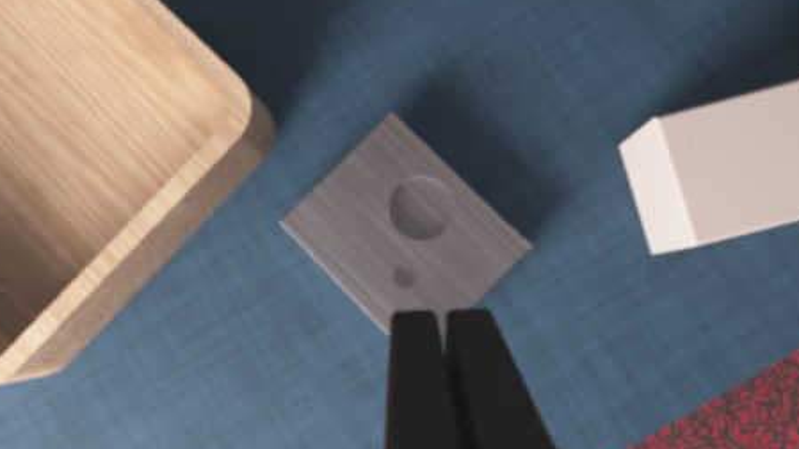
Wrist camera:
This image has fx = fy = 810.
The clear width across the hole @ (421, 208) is 1 inch.
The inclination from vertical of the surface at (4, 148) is 90 degrees.
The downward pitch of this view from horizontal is 85 degrees.
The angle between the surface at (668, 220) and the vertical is 0 degrees.
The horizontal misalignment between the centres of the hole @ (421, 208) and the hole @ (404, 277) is 1 inch.
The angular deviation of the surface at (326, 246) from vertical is 90 degrees.
